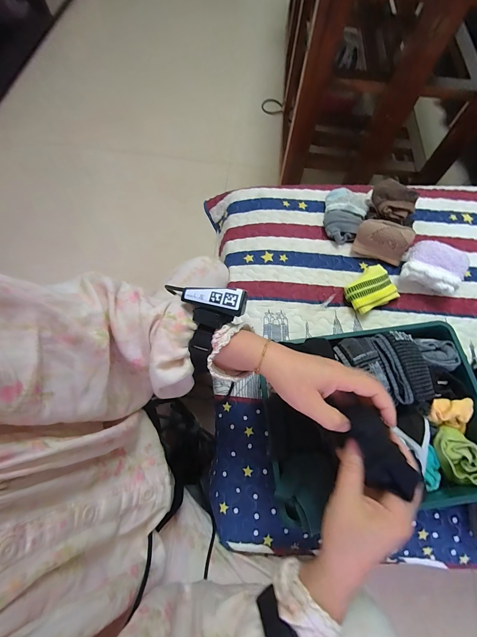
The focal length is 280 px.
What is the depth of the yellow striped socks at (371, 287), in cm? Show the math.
Opposite edges: (345, 299), (389, 276)
Actual size ≈ 9.4 cm
Size in pixels = √((389 - 345)² + (299 - 276)²) = 50 px
Depth = focal length · actual size / size in pixels = 280 · 9.4 / 50 = 52.6 cm
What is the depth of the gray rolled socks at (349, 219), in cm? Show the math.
Opposite edges: (343, 187), (343, 244)
Actual size ≈ 12.1 cm
Size in pixels = 244 - 187 = 57 px
Depth = focal length · actual size / size in pixels = 280 · 12.1 / 57 = 59.4 cm
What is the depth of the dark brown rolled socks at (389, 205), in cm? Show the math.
Opposite edges: (370, 197), (415, 206)
Actual size ≈ 9.1 cm
Size in pixels = √((415 - 370)² + (206 - 197)²) = 46 px
Depth = focal length · actual size / size in pixels = 280 · 9.1 / 46 = 55.4 cm
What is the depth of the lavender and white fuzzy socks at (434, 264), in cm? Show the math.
Opposite edges: (405, 255), (463, 280)
Actual size ≈ 11.8 cm
Size in pixels = √((463 - 405)² + (280 - 255)²) = 63 px
Depth = focal length · actual size / size in pixels = 280 · 11.8 / 63 = 52.4 cm
